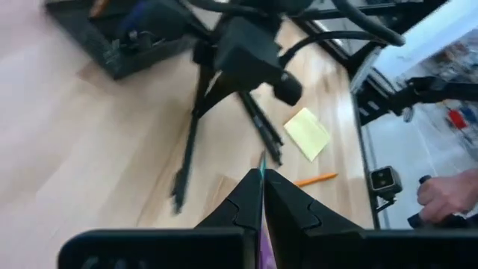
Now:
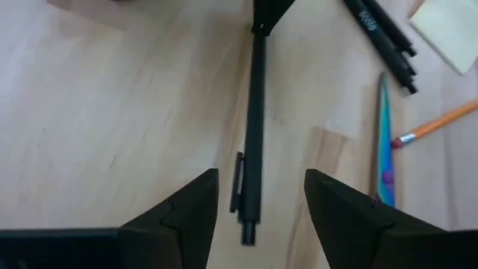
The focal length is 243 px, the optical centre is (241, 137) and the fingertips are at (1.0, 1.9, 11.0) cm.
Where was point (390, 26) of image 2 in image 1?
[271, 127]
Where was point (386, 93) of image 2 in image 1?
[264, 162]
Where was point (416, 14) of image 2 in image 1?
[286, 124]
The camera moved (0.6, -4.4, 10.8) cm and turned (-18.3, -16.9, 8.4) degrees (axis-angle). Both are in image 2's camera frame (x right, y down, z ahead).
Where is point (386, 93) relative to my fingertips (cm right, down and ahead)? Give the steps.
Match in image 1: (264, 162)
Lens distortion: small
Without the rotation = (264, 162) rotated by (18.3, 16.9, -8.4) degrees = (340, 72)
Parallax in x = 340 − 386 = -46 px
Pixels from centre = 340 − 241 = 99 px
Depth = (focal length × move right − pixels from centre × move ahead) ÷ parallax = (243 × 0.6 − 99 × 10.8) ÷ (-46) = (145.8 − 1069.2) ÷ (-46) = -923.4 ÷ (-46) = 20.1 cm
Right of the camera ≈ 12.2 cm
Down from the camera ≈ -3.6 cm
Offset = (right, down, depth) − fingertips = (12.2, -3.6, 20.1) − (1.0, 1.9, 11.0) = (11.2, -5.5, 9.1) cm
Between the fingers? no
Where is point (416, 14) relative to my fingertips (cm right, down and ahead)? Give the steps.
Match in image 1: (286, 124)
Lens distortion: small
Without the rotation = (286, 124) rotated by (18.3, 16.9, -8.4) degrees = (365, 21)
Parallax in x = 365 − 416 = -51 px
Pixels from centre = 365 − 241 = 124 px
Depth = (focal length × move right − pixels from centre × move ahead) ÷ parallax = (243 × 0.6 − 124 × 10.8) ÷ (-51) = (145.8 − 1339.2) ÷ (-51) = -1193.4 ÷ (-51) = 23.4 cm
Right of the camera ≈ 17.2 cm
Down from the camera ≈ -12.0 cm
Offset = (right, down, depth) − fingertips = (17.2, -12.0, 23.4) − (1.0, 1.9, 11.0) = (16.2, -13.9, 12.4) cm
Between the fingers? no
